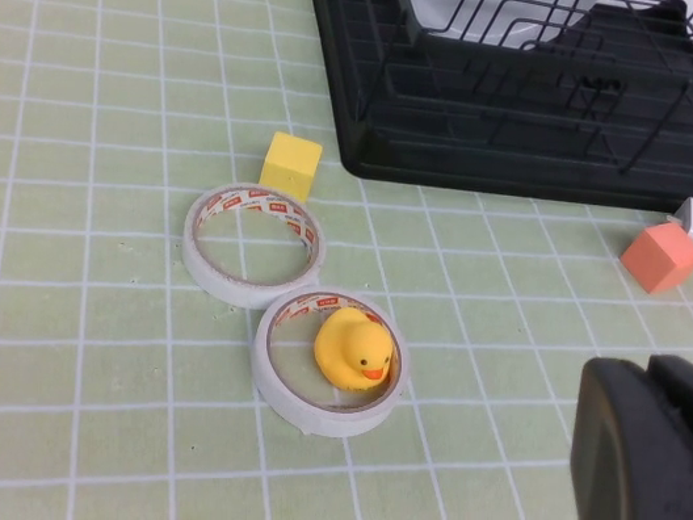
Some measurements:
Query: Suppose someone rolled the orange cube near (x=662, y=256) directly at the tape roll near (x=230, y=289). Would it head toward the right or left of the photo?
Result: left
Query: If a line-scan sensor read this frame column by column starting from the right edge, which would it capture first, the duck or the orange cube near (x=662, y=256)?
Result: the orange cube
Query: If the arms must not cross, with one working from the image's left and the other from its right, which object goes to the left arm, the tape roll or the duck?
Result: the tape roll
